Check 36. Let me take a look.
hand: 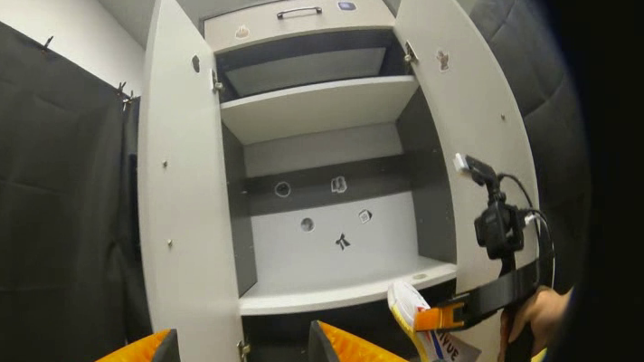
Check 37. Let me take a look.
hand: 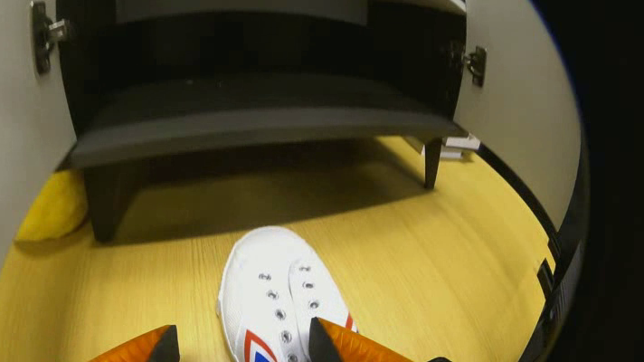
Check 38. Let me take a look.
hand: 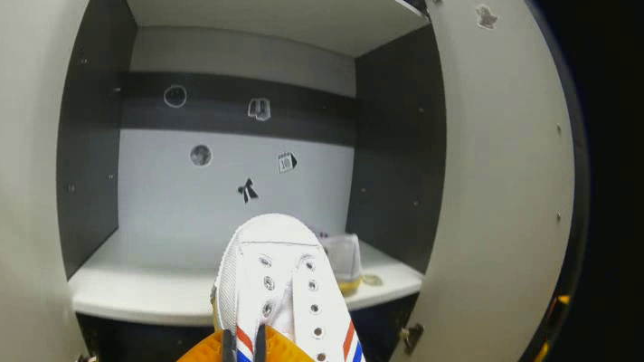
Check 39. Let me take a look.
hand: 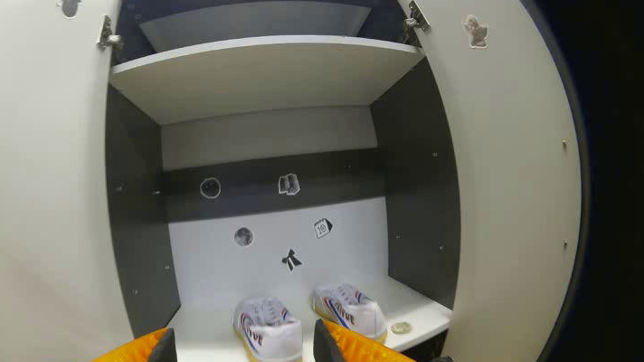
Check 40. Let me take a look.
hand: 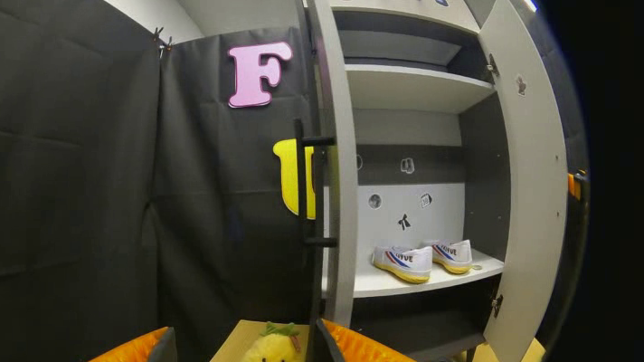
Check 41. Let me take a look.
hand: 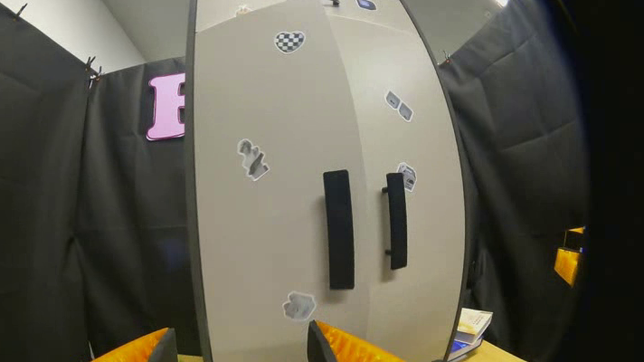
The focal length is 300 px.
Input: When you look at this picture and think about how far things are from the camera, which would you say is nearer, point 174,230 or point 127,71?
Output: Should be point 174,230.
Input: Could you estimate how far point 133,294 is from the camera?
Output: It's about 91.7 centimetres away.
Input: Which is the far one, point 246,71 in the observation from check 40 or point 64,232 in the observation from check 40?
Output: Looks like point 246,71 in the observation from check 40.
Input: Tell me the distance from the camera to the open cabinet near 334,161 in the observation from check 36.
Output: Estimated at 73.8 centimetres.
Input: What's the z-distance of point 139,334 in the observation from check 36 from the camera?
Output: Roughly 74.1 centimetres from the viewpoint.
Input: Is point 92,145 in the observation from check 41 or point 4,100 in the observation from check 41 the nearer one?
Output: The nearer one is point 4,100 in the observation from check 41.
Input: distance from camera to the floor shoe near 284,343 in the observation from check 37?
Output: About 13.7 centimetres.
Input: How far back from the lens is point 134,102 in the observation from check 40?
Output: Roughly 107.1 centimetres from the viewpoint.
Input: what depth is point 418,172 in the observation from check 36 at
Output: That's 68.0 centimetres.
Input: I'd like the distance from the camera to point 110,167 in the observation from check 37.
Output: 19.7 centimetres, roughly.
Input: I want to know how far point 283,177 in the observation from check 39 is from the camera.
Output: About 58.5 centimetres.
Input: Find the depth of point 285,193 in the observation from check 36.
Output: Looks like 71.5 centimetres.
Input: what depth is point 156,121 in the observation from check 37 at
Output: It's roughly 20.1 centimetres from the lens.
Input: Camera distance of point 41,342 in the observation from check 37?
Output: Roughly 11.0 centimetres from the viewpoint.
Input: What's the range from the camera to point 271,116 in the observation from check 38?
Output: It's 57.9 centimetres away.
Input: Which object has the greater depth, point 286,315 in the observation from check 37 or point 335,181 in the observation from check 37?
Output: It's point 335,181 in the observation from check 37.
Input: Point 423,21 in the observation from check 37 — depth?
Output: About 33.8 centimetres.
